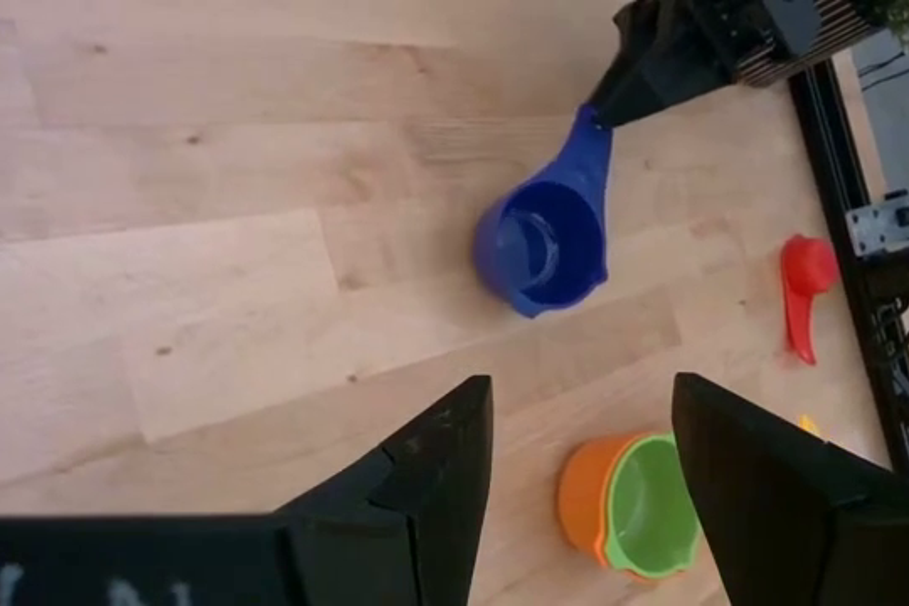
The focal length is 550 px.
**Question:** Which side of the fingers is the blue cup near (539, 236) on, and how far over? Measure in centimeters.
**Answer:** Left: 0.8 centimetres

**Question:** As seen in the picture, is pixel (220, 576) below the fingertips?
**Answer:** Yes

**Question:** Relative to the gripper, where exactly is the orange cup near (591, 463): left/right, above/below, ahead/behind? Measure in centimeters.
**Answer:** Right: 2.4 centimetres, down: 14.7 centimetres, forward: 18.3 centimetres

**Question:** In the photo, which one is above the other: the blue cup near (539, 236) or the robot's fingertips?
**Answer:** The blue cup near (539, 236)

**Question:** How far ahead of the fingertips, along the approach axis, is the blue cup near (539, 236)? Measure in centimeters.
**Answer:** 24.1 centimetres

